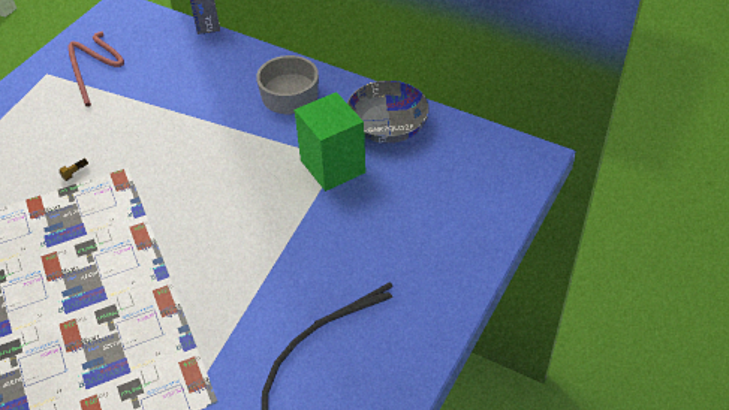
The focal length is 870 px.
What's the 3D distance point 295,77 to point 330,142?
approximately 17.9 cm
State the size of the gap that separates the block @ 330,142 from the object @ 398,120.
approximately 1.4 cm
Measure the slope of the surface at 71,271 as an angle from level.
approximately 0°
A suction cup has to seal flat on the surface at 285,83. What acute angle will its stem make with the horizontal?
approximately 89°
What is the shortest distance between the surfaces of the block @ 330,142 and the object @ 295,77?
approximately 6.2 cm
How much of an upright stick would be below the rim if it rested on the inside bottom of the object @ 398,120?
approximately 2.1 cm
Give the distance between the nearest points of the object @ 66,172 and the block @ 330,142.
approximately 21.5 cm
